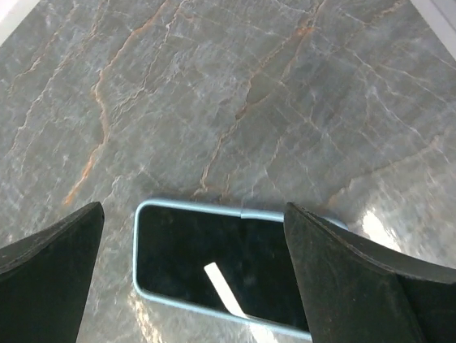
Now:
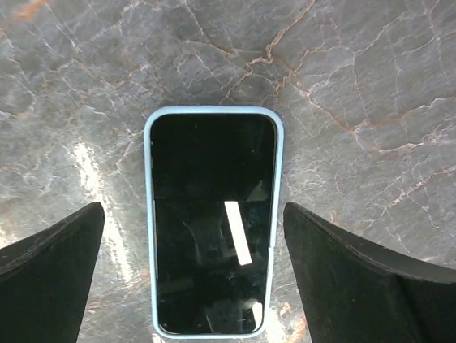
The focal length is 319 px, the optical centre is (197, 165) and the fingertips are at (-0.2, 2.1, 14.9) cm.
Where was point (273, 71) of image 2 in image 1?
[210, 197]
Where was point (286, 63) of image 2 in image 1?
[218, 188]
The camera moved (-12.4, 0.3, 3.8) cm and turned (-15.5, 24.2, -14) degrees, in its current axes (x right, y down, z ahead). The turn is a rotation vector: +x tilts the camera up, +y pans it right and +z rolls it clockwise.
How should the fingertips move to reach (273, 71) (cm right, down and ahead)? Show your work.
Match in image 1: (210, 197)
Lens distortion: small
With the camera's turn undone = (210, 197) rotated by (15.5, -24.2, 14) degrees = (71, 93)
Disparity in x = 71 − 273 = -202 px
Pixels from centre = 71 − 197 = -126 px
Depth = (focal length × move right − pixels from centre × move ahead) ÷ disparity = (319 × (-12.4) − (-126) × 3.8) ÷ (-202) = (-3955.6 − (-478.8)) ÷ (-202) = -3476.8 ÷ (-202) = 17.2 cm
Right of the camera = (x − centre x) × depth ÷ focal length = (273 − 197) × 17.2 ÷ 319 = 4.1 cm
Down from the camera = (y − centre y) × depth ÷ focal length = (71 − 165) × 17.2 ÷ 319 = -5.1 cm
From the fingertips = (right, down, depth) − fingertips = (4.1, -5.1, 17.2) − (-0.2, 2.1, 14.9) = (4.3, -7.2, 2.3) cm
Between the fingers? no
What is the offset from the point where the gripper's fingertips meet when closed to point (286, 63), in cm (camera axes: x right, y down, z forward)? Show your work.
Match in image 1: (218, 188)
Lens distortion: small
With the camera's turn undone = (218, 188) rotated by (15.5, -24.2, 14) degrees = (82, 86)
Disparity in x = 82 − 286 = -204 px
Pixels from centre = 82 − 197 = -115 px
Depth = (focal length × move right − pixels from centre × move ahead) ÷ disparity = (319 × (-12.4) − (-115) × 3.8) ÷ (-204) = (-3955.6 − (-437)) ÷ (-204) = -3518.6 ÷ (-204) = 17.2 cm
Right of the camera = (x − centre x) × depth ÷ focal length = (286 − 197) × 17.2 ÷ 319 = 4.8 cm
Down from the camera = (y − centre y) × depth ÷ focal length = (63 − 165) × 17.2 ÷ 319 = -5.5 cm
From the fingertips = (right, down, depth) − fingertips = (4.8, -5.5, 17.2) − (-0.2, 2.1, 14.9) = (5.0, -7.6, 2.3) cm
Between the fingers? no
